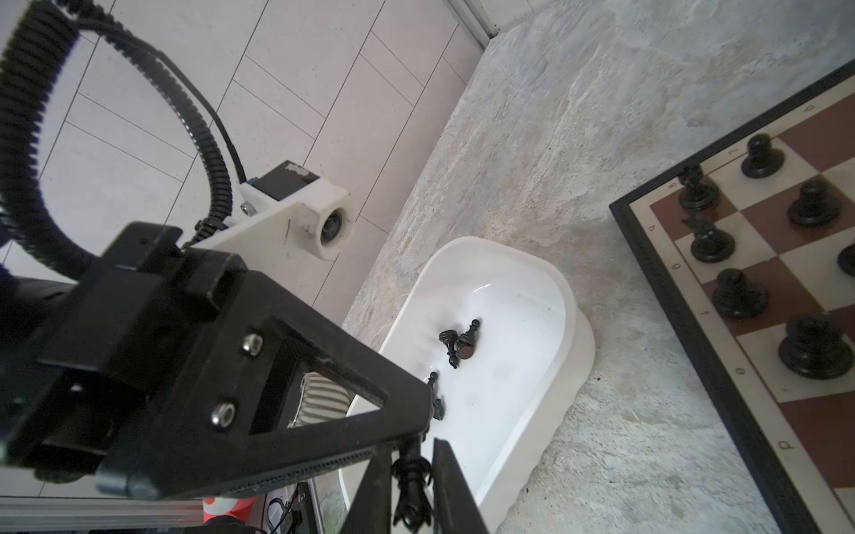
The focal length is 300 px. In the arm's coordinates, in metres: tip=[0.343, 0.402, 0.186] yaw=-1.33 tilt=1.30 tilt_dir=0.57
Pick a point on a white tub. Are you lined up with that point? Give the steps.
White tub: at (509, 301)
Spot straight below the gripper: (612, 499)
Offset right in the image ≈ -0.030 m
Offset up in the image ≈ 0.150 m
Image right, in the arm's axes = (cos(yaw), sin(yaw)) = (cos(-1.33), sin(-1.33)) = (0.238, -0.971)
Image up, in the arm's axes = (-sin(yaw), cos(yaw)) = (0.971, 0.238)
Move = offset right · image right + offset up · image up = -0.030 · (0.238, -0.971) + 0.150 · (0.971, 0.238) = (0.139, 0.065) m
Goal = tip + move = (0.343, 0.402) + (0.139, 0.065) = (0.482, 0.467) m
Length of the move = √(0.139² + 0.065²) = 0.153 m
Lined up (within 0.02 m)? 0.153 ≥ 0.02, so no
